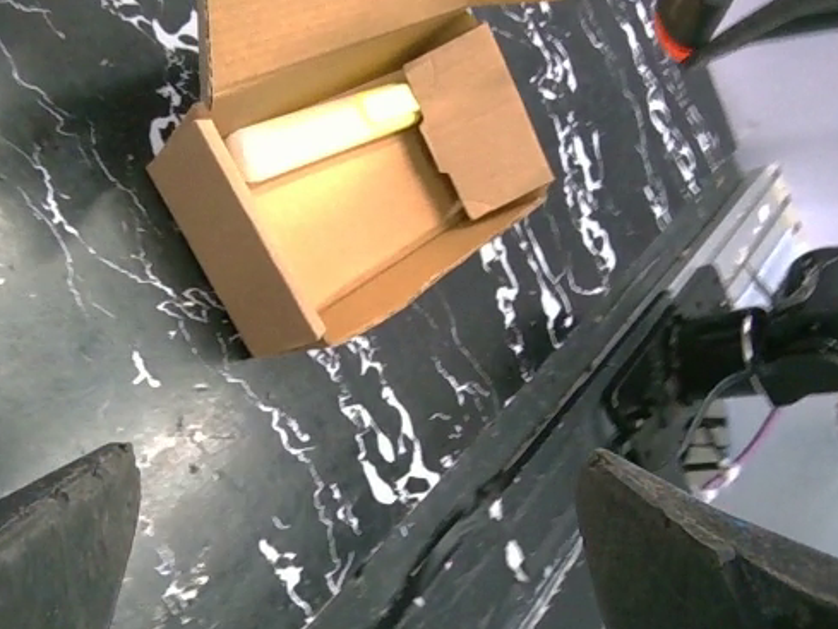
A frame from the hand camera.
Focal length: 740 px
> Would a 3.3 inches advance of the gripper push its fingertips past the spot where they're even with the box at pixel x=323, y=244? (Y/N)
N
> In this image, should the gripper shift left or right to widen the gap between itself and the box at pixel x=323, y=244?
right
